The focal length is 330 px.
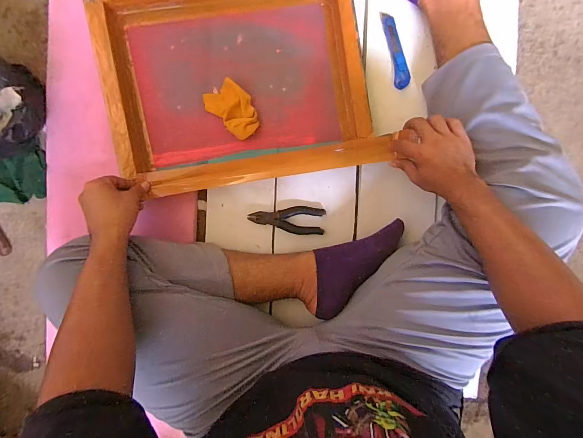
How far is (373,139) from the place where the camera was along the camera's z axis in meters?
0.59

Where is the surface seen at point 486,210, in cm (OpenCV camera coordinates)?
(27.8, -1.3, 46.3)

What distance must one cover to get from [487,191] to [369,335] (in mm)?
284

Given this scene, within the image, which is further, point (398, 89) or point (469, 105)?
point (398, 89)

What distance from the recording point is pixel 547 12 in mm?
643

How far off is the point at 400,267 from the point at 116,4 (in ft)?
2.15

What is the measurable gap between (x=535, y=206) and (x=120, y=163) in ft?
2.20

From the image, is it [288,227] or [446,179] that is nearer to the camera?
[446,179]

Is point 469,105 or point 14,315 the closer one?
point 469,105

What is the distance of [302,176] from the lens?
0.64 metres

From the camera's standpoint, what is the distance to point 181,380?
48.7cm

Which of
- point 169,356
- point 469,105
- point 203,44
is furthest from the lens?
point 203,44

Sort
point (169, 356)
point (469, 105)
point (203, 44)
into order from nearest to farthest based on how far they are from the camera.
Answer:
point (169, 356)
point (469, 105)
point (203, 44)

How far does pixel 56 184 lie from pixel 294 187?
17.25 inches

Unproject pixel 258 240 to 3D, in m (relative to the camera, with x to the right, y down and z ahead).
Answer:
(-0.064, 0.042, 0.635)

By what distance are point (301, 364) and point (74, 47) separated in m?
0.67

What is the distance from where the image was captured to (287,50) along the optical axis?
610 millimetres

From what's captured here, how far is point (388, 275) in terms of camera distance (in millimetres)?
555

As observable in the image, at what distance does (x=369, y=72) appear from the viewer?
644mm

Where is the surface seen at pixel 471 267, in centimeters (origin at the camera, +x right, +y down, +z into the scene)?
(26.9, 7.2, 48.5)

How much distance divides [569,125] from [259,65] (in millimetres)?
639

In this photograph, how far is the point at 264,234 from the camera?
638 millimetres

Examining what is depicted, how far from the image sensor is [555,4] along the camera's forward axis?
2.124 ft
